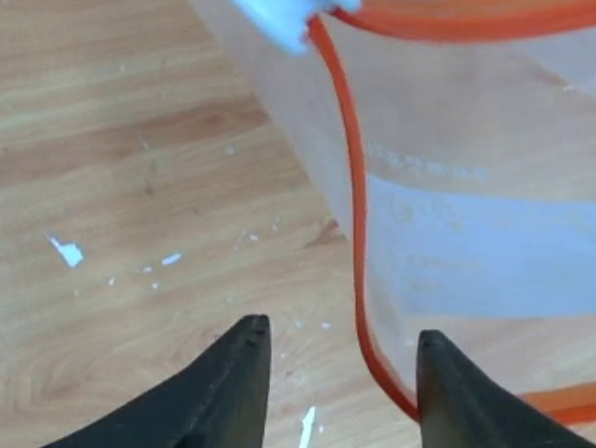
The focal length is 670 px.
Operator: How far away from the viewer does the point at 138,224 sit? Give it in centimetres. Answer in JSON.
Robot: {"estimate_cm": 29.2}
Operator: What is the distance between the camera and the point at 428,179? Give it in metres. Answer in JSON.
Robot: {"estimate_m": 0.337}
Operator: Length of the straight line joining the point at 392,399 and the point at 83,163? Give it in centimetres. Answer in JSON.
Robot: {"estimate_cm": 18.2}
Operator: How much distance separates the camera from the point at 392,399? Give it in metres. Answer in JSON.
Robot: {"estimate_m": 0.331}
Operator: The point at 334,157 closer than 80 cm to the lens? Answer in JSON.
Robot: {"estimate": true}
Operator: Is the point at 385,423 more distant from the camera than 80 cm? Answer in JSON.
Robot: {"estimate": false}
